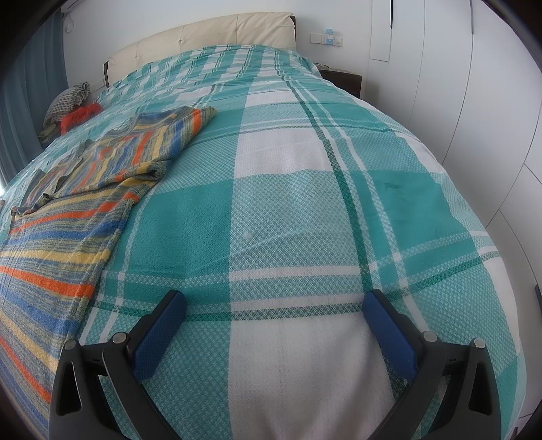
**Question:** Which is farther out, the spot at (203, 90) or the spot at (286, 260)?
A) the spot at (203, 90)
B) the spot at (286, 260)
**Answer:** A

**Question:** How much is the distance from the spot at (250, 308) to the spot at (286, 260)?
A) 5 cm
B) 3 cm
C) 9 cm
**Answer:** B

**Question:** Let me know the depth of the spot at (250, 308).
A) 9 cm
B) 6 cm
**Answer:** A

